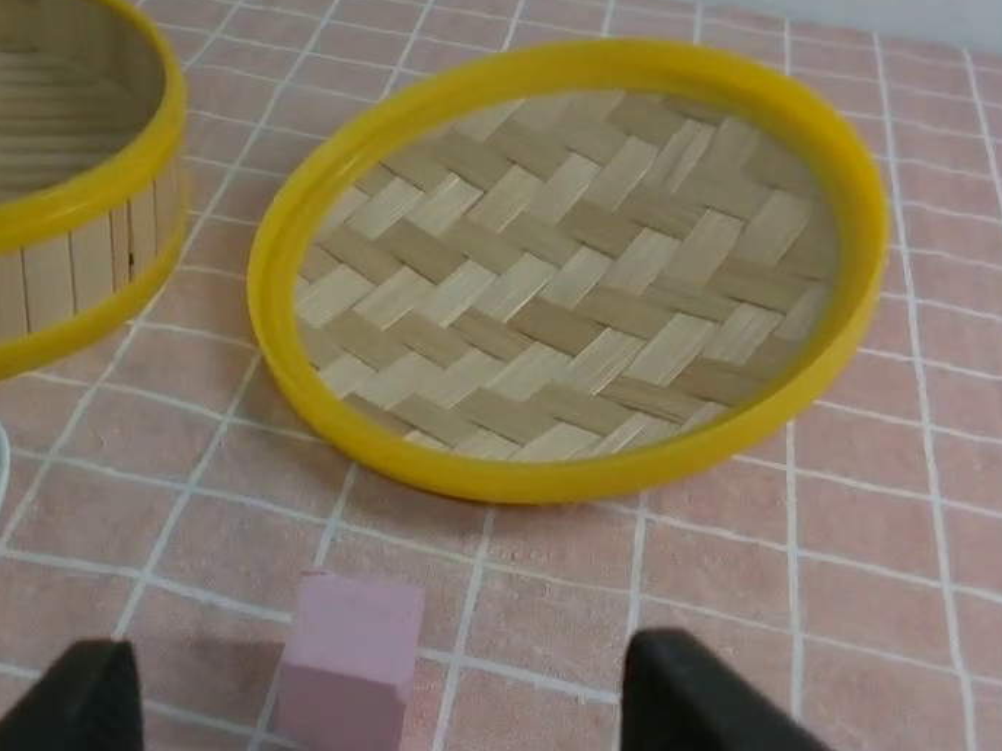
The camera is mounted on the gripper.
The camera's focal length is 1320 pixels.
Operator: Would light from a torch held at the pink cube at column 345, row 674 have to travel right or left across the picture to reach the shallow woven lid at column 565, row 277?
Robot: Right.
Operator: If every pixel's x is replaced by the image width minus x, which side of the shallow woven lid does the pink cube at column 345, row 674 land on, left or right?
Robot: Right.
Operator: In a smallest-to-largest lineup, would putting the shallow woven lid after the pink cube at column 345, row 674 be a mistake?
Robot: No.
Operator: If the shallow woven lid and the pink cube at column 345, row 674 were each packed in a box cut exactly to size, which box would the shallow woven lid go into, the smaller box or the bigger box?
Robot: The bigger box.
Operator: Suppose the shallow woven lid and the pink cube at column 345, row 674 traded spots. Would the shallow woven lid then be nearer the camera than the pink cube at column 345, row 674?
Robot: Yes.
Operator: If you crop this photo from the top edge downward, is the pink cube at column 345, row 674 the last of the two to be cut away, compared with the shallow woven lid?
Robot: Yes.
